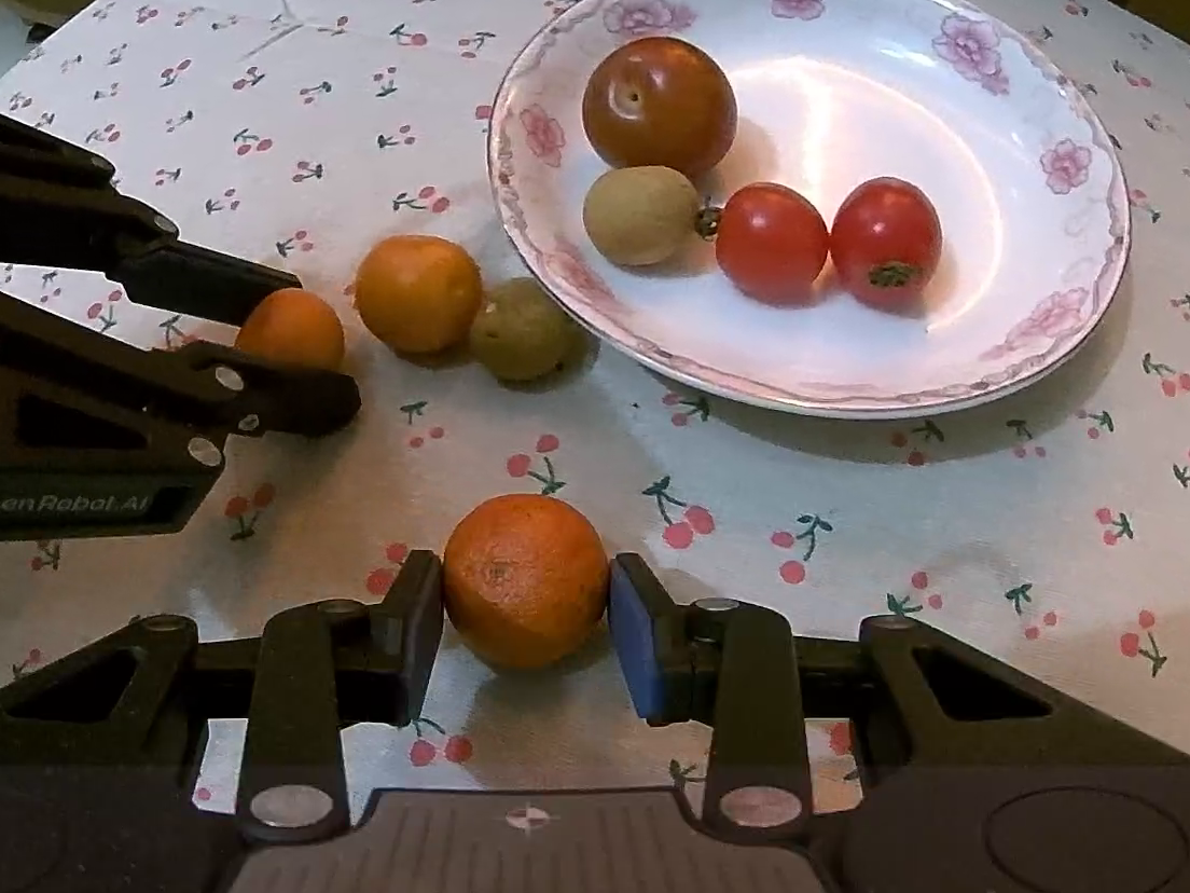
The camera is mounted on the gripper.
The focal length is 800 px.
Would a 1 cm slot accommodate the greenish-brown fruit at 642,214 widthwise?
no
Give your best guess for how wide the oval red tomato at 774,234 is. Give it in cm.
2.9
So how far is the orange at 523,564 from the white flowered plate at 858,68 (cm)?
20.9
